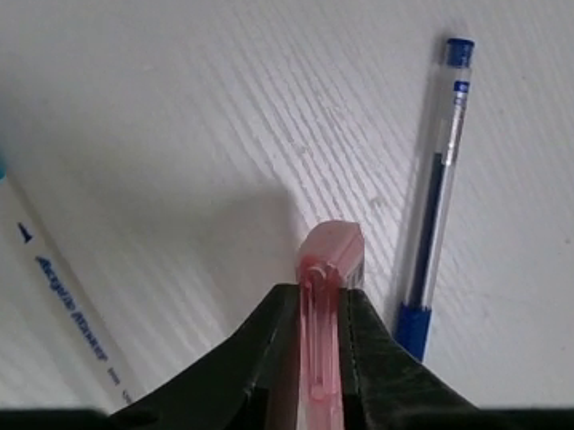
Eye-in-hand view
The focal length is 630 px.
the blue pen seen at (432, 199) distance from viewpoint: 194 millimeters.
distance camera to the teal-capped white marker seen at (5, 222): 157 millimeters.
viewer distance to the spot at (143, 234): 170 millimeters.
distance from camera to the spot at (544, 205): 214 millimeters.
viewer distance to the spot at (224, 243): 178 millimeters.
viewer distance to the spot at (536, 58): 199 millimeters.
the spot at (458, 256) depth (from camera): 207 millimeters.
